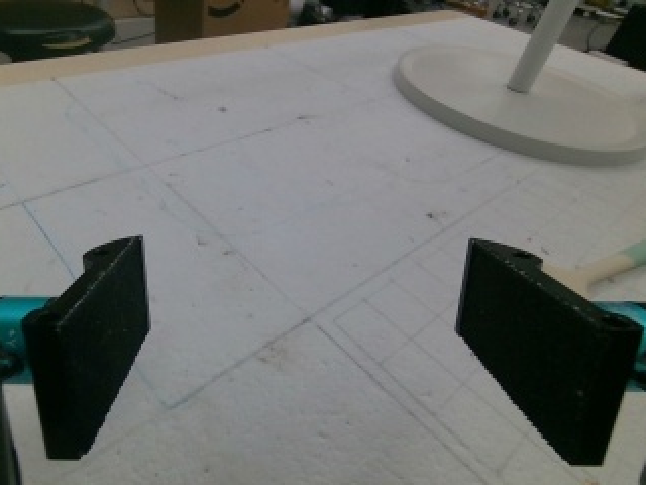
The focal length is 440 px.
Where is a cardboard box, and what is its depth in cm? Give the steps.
Position in the image: (243, 21)
Opposite edges: (156, 21), (287, 21)
Size in pixels = 287 − 156 = 131 px
Real size ≈ 56.7 cm
Distance from the camera = focal length × real size ÷ size in pixels = 440 × 56.7 ÷ 131 = 190.4 cm
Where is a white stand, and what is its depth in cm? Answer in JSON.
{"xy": [558, 120], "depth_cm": 33.6}
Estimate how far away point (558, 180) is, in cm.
28.5
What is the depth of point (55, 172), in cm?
22.4
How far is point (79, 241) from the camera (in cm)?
18.9
